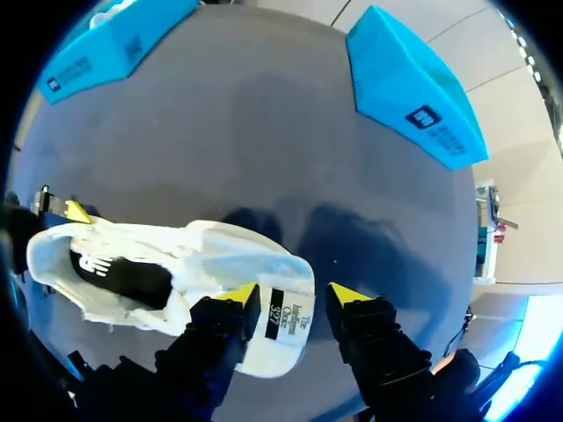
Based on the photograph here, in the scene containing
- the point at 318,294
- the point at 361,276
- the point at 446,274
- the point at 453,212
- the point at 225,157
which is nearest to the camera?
the point at 225,157

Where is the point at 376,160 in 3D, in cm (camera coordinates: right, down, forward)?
(13.4, -9.0, 26.9)

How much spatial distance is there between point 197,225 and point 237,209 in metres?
0.048

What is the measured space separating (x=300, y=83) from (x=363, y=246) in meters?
0.267

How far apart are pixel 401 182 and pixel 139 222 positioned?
39.5 centimetres

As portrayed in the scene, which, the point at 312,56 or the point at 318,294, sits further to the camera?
the point at 312,56

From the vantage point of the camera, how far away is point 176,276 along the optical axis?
0.141 m

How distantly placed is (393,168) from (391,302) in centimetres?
23.3

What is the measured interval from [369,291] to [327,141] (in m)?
0.226

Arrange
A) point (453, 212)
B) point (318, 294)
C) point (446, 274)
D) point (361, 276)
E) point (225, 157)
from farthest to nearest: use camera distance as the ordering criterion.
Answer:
point (453, 212)
point (446, 274)
point (361, 276)
point (318, 294)
point (225, 157)

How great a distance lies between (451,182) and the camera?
371 mm

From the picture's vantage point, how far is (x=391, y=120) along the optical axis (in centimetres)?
26.9

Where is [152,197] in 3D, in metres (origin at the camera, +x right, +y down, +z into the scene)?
(-0.161, -0.021, 0.165)

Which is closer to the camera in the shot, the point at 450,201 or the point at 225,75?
the point at 225,75

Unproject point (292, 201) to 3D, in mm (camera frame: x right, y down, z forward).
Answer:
(-2, -17, 219)

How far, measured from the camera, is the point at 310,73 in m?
0.246

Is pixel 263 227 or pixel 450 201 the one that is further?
pixel 450 201

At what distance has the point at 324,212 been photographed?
231 mm

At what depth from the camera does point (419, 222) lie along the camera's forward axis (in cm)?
29.7

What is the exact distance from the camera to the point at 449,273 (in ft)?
1.116

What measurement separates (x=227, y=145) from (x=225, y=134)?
0.049 feet

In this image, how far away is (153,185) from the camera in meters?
0.166

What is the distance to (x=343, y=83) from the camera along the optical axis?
26.6 cm
